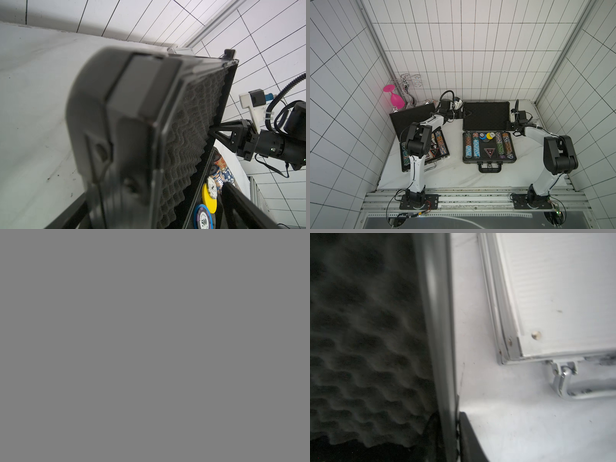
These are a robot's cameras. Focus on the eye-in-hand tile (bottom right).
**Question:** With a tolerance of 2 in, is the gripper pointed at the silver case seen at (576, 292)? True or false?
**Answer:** False.

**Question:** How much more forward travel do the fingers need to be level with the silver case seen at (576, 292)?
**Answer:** Around 0.054 m.

